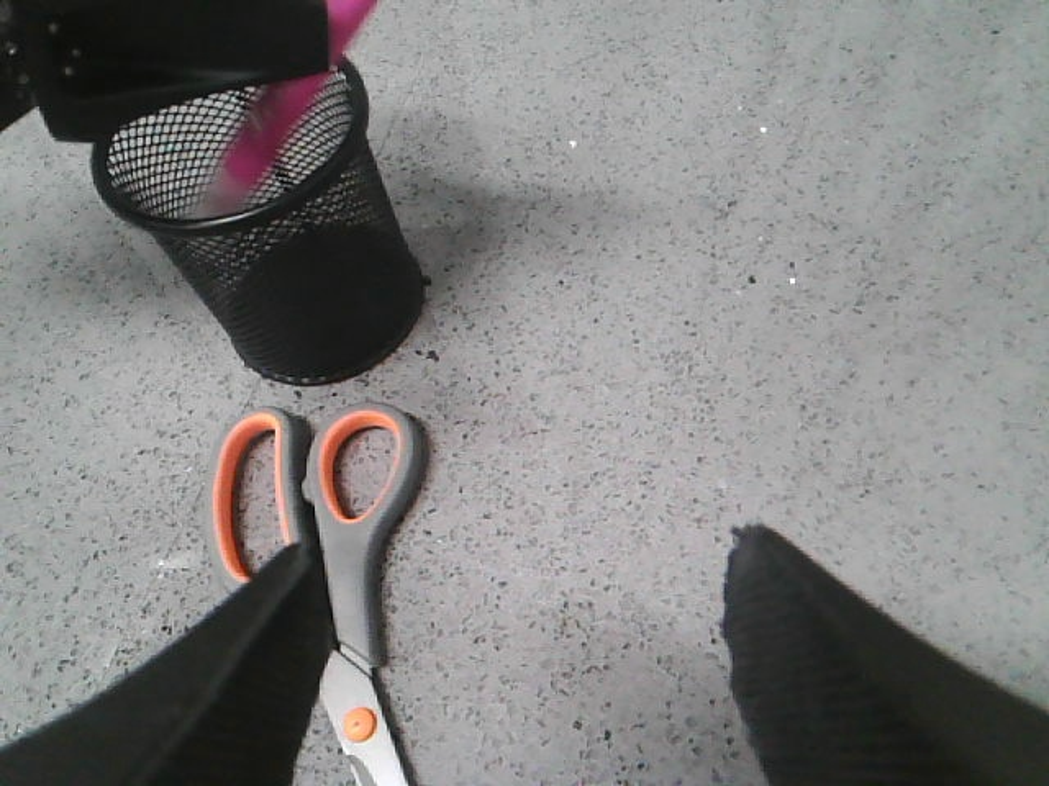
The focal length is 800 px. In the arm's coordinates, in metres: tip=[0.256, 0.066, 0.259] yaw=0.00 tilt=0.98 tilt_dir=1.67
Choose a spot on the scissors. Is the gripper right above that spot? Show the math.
Scissors: at (348, 539)
Going straight down, the gripper lands at: (613, 764)
Error right in the picture ~ -0.081 m
Error up in the picture ~ 0.070 m
Picture right, in the arm's axes = (cos(yaw), sin(yaw)) = (cos(0.00), sin(0.00)) = (1.000, 0.000)
Picture up, in the arm's axes = (-sin(yaw), cos(yaw)) = (0.000, 1.000)
Move = error right * picture right + error up * picture up = -0.081 * (1.000, 0.000) + 0.070 * (0.000, 1.000) = (-0.081, 0.070) m
New position = tip + move = (0.256, 0.066) + (-0.081, 0.070) = (0.175, 0.136) m
Distance to move = sqrt((-0.081)**2 + 0.070**2) = 0.107 m
Lined up (within 0.02 m)? 0.107 >= 0.02, so no
